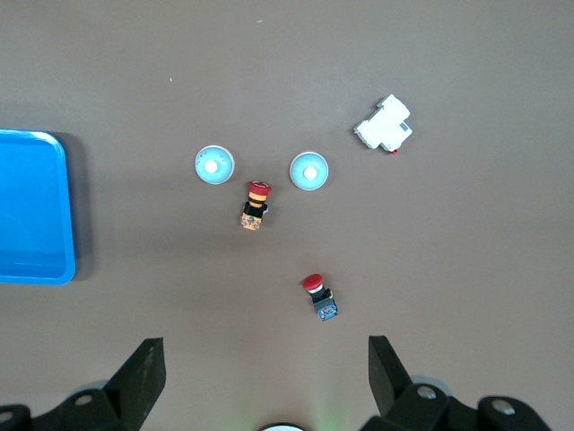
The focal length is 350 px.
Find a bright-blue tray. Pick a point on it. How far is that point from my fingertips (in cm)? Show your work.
Where the fingertips would meet: at (266, 343), depth ≈ 16.4 cm
Bright-blue tray: at (37, 242), depth ≈ 61.5 cm
Forward = object depth - fingertip depth = 61.5 - 16.4 = 45.1 cm
Right of the fingertips ≈ -43.9 cm
Down from the fingertips ≈ -1.3 cm
Distance = sqrt(forward^2 + right^2 + down^2) = sqrt(45.1^2 + (-43.9)^2 + (-1.3)^2) = 63.0 cm
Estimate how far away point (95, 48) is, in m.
0.544
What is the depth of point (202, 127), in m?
0.572
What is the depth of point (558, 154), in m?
0.578
